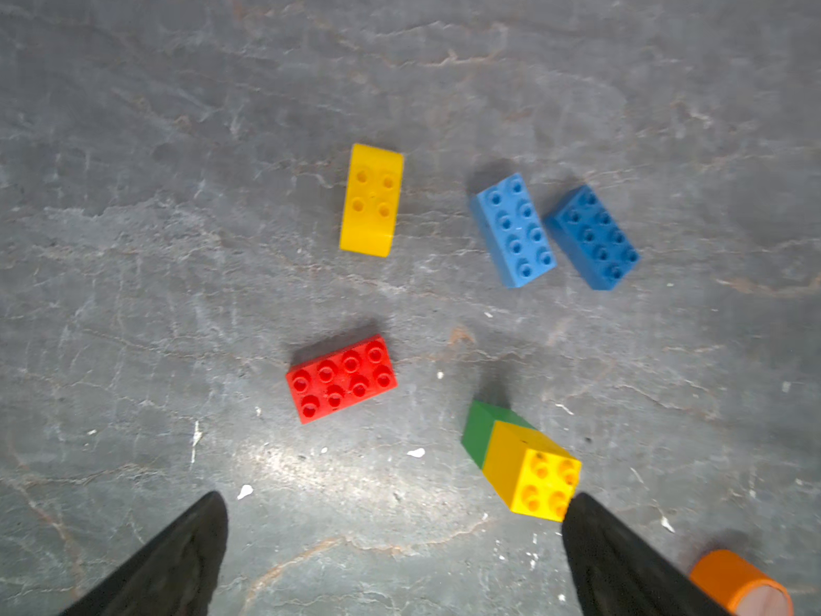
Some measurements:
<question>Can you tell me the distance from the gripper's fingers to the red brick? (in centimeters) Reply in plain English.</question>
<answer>Measured at the fingertips, my distance to the red brick is 13 centimeters.</answer>
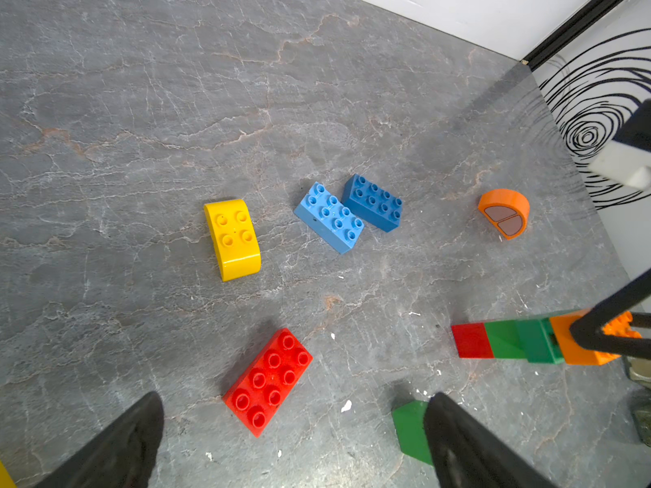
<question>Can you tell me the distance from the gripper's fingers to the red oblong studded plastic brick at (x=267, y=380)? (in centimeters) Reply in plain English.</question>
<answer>Measured at the fingertips, my distance to the red oblong studded plastic brick at (x=267, y=380) is 11 centimeters.</answer>
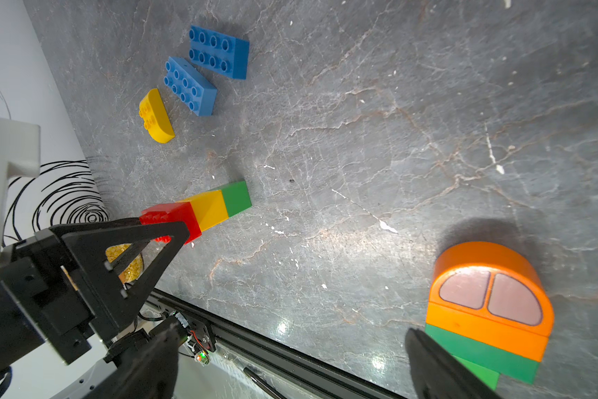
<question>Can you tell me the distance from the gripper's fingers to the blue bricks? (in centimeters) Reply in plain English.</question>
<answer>Measured at the fingertips, my distance to the blue bricks is 27 centimeters.</answer>
